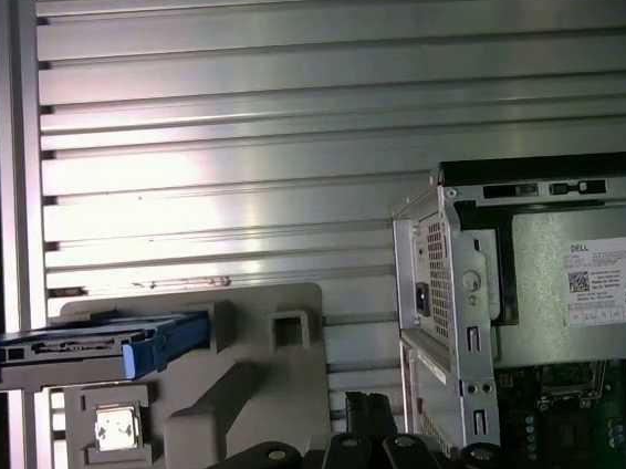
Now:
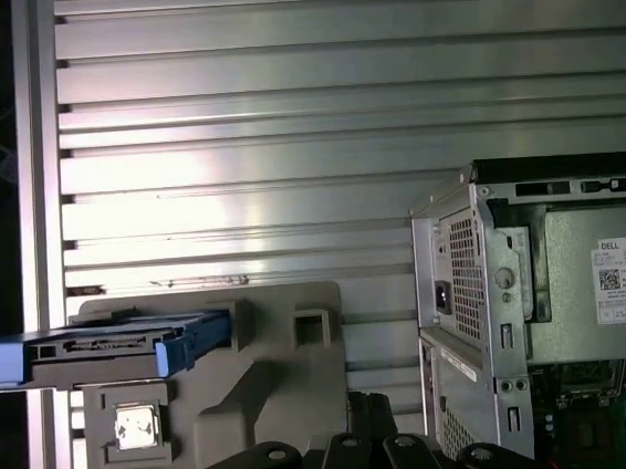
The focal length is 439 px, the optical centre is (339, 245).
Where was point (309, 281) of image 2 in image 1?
[290, 282]
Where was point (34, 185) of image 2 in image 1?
[16, 186]
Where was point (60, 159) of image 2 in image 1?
[42, 161]
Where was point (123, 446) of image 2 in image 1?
[103, 447]
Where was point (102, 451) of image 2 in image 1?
[82, 453]
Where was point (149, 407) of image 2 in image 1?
[130, 409]
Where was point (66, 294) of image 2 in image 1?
[48, 296]
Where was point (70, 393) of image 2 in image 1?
[50, 394]
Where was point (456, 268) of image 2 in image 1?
[433, 270]
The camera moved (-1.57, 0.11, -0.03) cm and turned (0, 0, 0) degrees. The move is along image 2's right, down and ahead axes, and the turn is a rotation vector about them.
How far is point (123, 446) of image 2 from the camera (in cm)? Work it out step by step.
In image 1: (103, 447)
Lens distortion: small
Corrected for the turn = (103, 447) rotated by (0, 0, 0) degrees = (103, 447)
Disparity in x = 103 - 123 = -20 px
Pixels from centre = 103 - 339 = -236 px
Depth = (focal length * move right - pixels from centre * move ahead) / disparity = (439 * (-1.57) - (-236) * (-0.03)) / (-20) = (-689.23 - 7.08) / (-20) = -696.31 / (-20) = 34.8 cm
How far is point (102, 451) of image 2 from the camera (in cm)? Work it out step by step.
In image 1: (82, 453)
Lens distortion: small
Corrected for the turn = (82, 453) rotated by (0, 0, 0) degrees = (82, 453)
Disparity in x = 82 - 102 = -20 px
Pixels from centre = 82 - 339 = -257 px
Depth = (focal length * move right - pixels from centre * move ahead) / disparity = (439 * (-1.57) - (-257) * (-0.03)) / (-20) = (-689.23 - 7.71) / (-20) = -696.94 / (-20) = 34.8 cm
